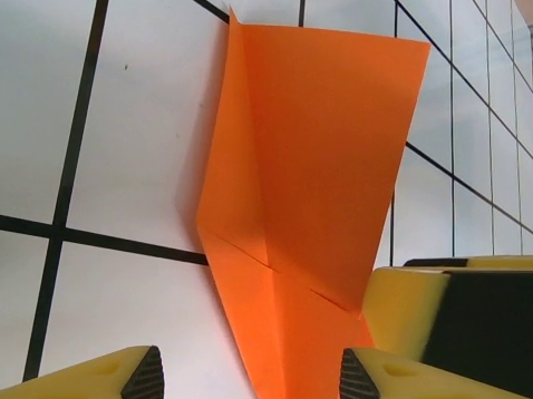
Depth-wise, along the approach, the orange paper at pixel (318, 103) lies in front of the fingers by 10 centimeters.
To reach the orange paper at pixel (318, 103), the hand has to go right.
